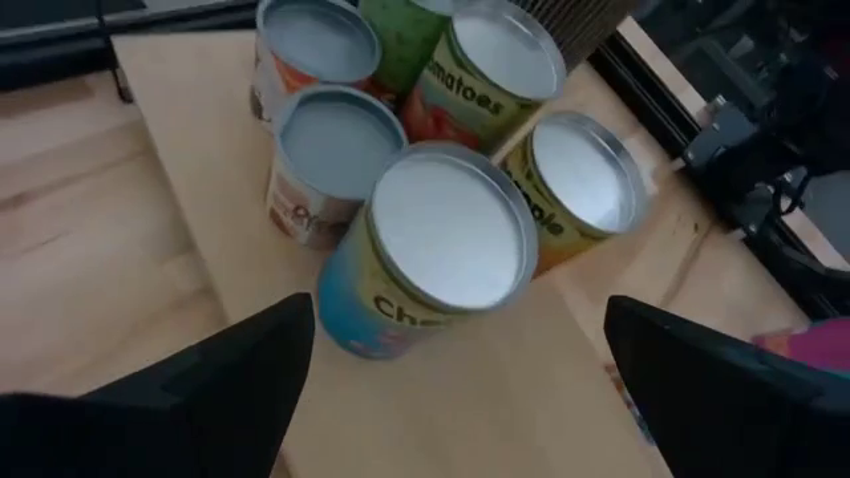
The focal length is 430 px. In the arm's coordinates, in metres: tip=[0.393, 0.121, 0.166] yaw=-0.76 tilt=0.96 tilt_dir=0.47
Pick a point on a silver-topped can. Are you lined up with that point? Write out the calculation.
Silver-topped can: at (340, 138)
Spot straight below the gripper: (337, 401)
Error right in the picture ~ -0.027 m
Error up in the picture ~ 0.108 m
Picture right, in the arm's axes = (cos(yaw), sin(yaw)) = (cos(-0.76), sin(-0.76)) = (0.725, -0.689)
Picture up, in the arm's axes = (-sin(yaw), cos(yaw)) = (0.689, 0.725)
Move = error right * picture right + error up * picture up = -0.027 * (0.725, -0.689) + 0.108 * (0.689, 0.725) = (0.055, 0.097) m
New position = tip + move = (0.393, 0.121) + (0.055, 0.097) = (0.448, 0.218) m
Distance to move = sqrt(0.055**2 + 0.097**2) = 0.112 m
Lined up (within 0.02 m)? 0.112 >= 0.02, so no
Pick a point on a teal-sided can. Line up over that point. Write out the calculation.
Teal-sided can: at (415, 274)
Spot straight below the gripper: (337, 401)
Error right in the picture ~ -0.004 m
Error up in the picture ~ 0.023 m
Picture right, in the arm's axes = (cos(yaw), sin(yaw)) = (cos(-0.76), sin(-0.76)) = (0.725, -0.689)
Picture up, in the arm's axes = (-sin(yaw), cos(yaw)) = (0.689, 0.725)
Move = error right * picture right + error up * picture up = -0.004 * (0.725, -0.689) + 0.023 * (0.689, 0.725) = (0.013, 0.019) m
New position = tip + move = (0.393, 0.121) + (0.013, 0.019) = (0.406, 0.140) m
Distance to move = sqrt(0.013**2 + 0.019**2) = 0.023 m
Lined up to begin with (within 0.02 m)? 0.023 >= 0.02, so no
